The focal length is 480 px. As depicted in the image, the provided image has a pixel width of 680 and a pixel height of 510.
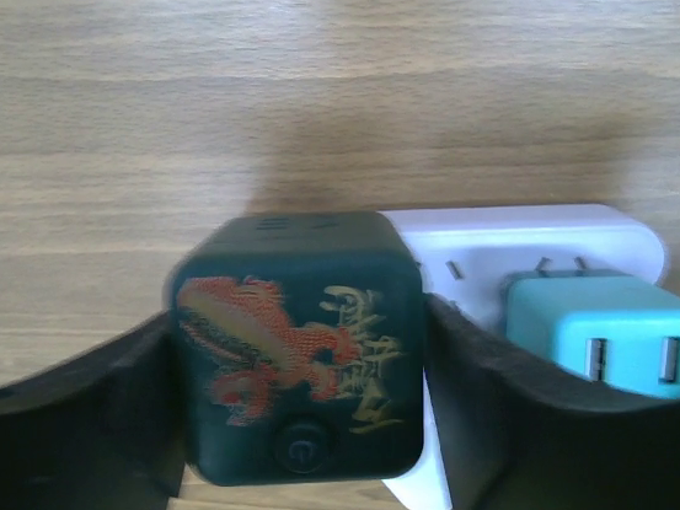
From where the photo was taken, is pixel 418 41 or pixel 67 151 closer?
pixel 418 41

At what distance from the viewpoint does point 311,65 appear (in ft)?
0.525

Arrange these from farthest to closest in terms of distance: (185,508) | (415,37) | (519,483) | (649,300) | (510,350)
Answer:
1. (185,508)
2. (415,37)
3. (649,300)
4. (510,350)
5. (519,483)

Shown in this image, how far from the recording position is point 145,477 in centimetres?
9.4

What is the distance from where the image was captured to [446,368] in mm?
114

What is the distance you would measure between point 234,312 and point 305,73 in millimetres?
93

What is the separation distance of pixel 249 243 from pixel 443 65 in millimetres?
92

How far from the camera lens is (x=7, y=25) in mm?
157

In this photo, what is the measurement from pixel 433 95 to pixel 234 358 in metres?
0.110

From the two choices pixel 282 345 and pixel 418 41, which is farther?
pixel 418 41

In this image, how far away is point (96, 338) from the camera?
216 millimetres

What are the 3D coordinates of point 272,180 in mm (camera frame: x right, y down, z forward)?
(-25, -28, 179)

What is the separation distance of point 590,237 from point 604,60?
5.8cm

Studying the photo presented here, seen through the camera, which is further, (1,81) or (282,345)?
(1,81)

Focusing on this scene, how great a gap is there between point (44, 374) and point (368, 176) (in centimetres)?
12.3

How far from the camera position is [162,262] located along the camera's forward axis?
7.76 inches

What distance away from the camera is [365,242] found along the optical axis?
0.118 metres

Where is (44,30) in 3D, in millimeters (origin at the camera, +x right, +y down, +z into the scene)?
(-99, -75, 157)

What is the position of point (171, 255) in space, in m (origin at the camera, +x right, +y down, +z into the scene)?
(-0.069, 0.000, 0.195)

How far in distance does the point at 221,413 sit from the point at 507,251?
10.5 centimetres

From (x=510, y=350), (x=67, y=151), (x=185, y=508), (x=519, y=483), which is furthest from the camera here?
(x=185, y=508)

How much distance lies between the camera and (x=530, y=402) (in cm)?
6.8

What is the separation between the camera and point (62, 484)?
0.067m
